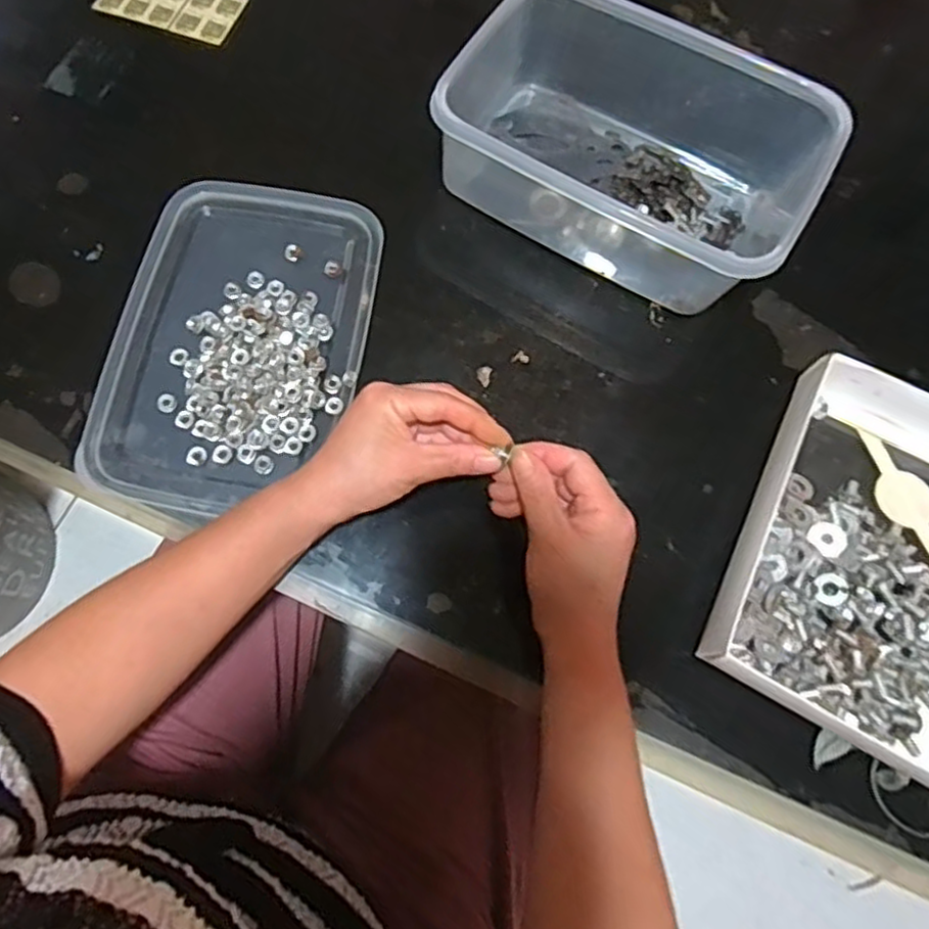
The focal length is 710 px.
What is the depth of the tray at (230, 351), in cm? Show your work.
Endpoints: (291, 190), (183, 515)
True span ≈ 24.0 cm
Apparent span = √((291 − 183)² + (515 − 190)²) = 342 px
Depth = focal length × true span / apparent span = 710 × 24.0 / 342 = 49.8 cm
